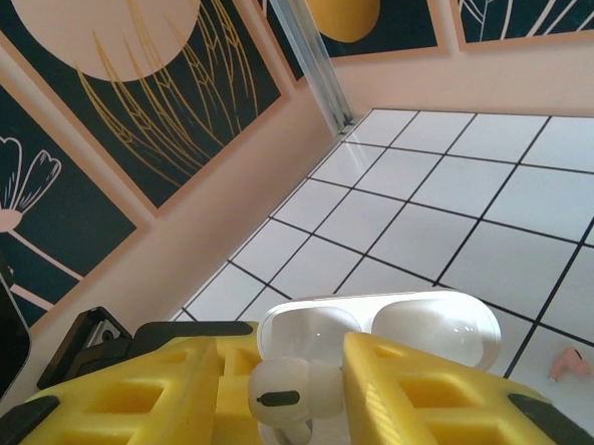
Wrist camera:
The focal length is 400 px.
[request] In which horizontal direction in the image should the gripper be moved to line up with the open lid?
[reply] right
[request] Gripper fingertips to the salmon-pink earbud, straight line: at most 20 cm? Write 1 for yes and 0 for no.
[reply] 0
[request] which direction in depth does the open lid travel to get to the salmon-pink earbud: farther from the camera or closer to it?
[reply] farther
